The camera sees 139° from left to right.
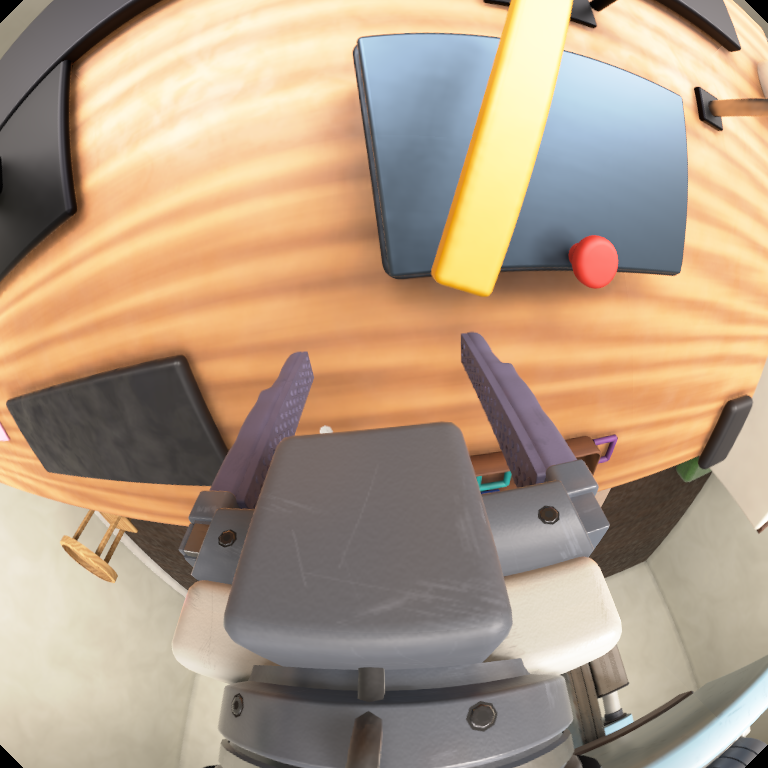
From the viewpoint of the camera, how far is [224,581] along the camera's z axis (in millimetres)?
48

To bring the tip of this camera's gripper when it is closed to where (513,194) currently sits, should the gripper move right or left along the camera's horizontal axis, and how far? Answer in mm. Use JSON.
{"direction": "right", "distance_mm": 38}

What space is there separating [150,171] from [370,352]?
9.49 inches

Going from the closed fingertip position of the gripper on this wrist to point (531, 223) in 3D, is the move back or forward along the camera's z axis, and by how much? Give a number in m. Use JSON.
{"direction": "back", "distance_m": 0.027}

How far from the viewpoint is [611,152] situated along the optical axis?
0.112 m

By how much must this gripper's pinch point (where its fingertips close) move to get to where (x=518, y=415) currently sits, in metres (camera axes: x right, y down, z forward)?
(0.044, 0.025, -0.070)

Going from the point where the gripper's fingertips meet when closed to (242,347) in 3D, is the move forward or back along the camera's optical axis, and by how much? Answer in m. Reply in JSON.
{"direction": "forward", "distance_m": 0.076}

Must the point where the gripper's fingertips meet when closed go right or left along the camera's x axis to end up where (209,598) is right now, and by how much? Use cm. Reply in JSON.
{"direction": "left", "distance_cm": 3.3}

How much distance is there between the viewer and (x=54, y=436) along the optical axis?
0.927ft

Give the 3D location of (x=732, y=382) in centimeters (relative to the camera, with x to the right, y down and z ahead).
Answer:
(52.7, -0.2, 27.0)

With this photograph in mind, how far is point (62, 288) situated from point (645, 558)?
4553 millimetres

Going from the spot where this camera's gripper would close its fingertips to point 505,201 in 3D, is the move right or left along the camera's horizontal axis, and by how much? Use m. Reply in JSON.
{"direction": "right", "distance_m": 0.035}

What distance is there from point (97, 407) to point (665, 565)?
4.335 m

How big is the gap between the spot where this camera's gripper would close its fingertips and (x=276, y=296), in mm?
111

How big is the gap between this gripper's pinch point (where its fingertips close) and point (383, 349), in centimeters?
8.1

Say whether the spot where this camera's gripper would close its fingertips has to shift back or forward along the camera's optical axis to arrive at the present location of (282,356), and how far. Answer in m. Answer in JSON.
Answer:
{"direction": "forward", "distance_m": 0.082}

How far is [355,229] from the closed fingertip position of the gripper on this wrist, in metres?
0.099

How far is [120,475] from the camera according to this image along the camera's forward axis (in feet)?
1.022

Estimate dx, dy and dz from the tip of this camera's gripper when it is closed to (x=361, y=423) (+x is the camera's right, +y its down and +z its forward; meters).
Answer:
(-0.021, 0.051, 0.117)

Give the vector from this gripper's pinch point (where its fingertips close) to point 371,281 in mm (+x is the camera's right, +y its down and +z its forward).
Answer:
(-10, -59, 52)
